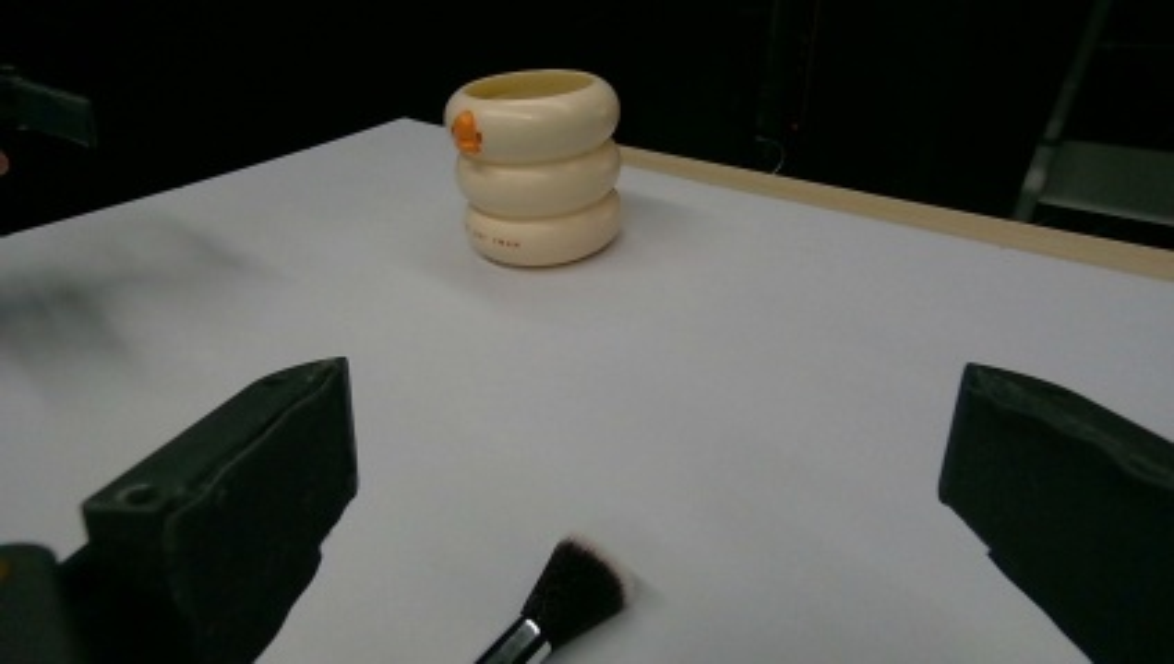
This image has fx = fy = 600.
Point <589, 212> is 0.030 m above the table.
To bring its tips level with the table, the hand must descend 0.106 m.
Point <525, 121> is 0.090 m above the table.
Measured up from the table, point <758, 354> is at 0.000 m.
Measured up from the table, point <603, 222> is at 0.022 m.
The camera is 0.176 m above the table.
